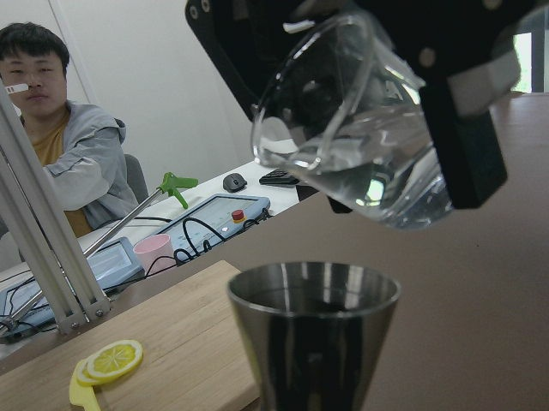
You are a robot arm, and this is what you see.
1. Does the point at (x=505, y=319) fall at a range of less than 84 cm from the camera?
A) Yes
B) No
A
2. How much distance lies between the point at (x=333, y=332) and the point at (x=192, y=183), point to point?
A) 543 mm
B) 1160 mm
B
